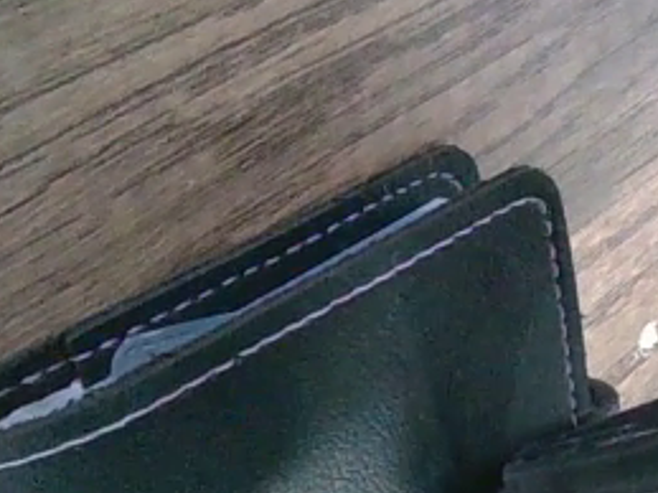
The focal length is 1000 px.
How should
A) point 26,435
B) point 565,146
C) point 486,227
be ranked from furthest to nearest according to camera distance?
point 565,146 > point 486,227 > point 26,435

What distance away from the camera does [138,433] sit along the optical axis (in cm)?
10.0

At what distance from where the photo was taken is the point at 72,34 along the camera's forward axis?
0.110 m

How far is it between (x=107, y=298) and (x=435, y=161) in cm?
4.6

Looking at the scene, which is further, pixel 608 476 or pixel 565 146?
pixel 565 146

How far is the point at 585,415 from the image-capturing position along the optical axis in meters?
0.134

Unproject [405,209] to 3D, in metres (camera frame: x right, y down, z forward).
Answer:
(0.010, -0.005, 0.131)

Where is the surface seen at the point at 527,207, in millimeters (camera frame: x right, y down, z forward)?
(24, -5, 120)

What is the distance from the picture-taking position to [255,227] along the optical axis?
125 mm

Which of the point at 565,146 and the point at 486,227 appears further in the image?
the point at 565,146

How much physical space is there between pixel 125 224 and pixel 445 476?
0.157 feet

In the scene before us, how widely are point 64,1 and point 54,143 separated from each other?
1.4 centimetres

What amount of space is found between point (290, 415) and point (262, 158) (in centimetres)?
3.2

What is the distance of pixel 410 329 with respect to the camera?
0.375ft

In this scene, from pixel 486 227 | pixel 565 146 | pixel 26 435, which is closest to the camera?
pixel 26 435

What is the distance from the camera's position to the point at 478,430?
0.123 meters

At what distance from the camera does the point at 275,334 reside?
106mm

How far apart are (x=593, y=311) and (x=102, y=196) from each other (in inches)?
3.25

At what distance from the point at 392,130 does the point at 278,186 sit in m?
0.018

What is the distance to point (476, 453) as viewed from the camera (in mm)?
123

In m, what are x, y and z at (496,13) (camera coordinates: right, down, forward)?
(0.023, -0.031, 0.138)

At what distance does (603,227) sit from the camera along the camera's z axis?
0.157 m

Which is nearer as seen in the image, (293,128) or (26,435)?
(26,435)
